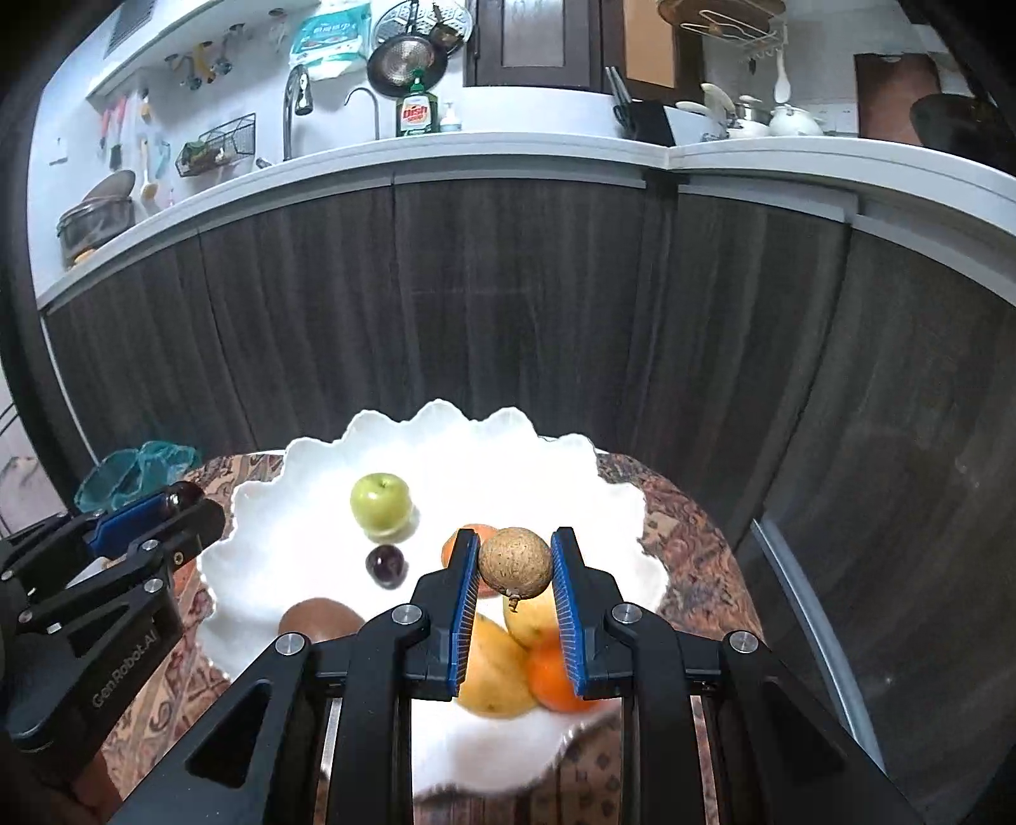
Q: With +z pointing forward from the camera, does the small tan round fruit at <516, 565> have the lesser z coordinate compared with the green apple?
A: yes
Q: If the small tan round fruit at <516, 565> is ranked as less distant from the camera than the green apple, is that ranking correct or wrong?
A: correct
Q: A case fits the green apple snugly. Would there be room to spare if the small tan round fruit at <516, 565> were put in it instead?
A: yes
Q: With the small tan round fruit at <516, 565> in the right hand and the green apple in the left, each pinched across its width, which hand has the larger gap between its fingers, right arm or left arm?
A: left arm
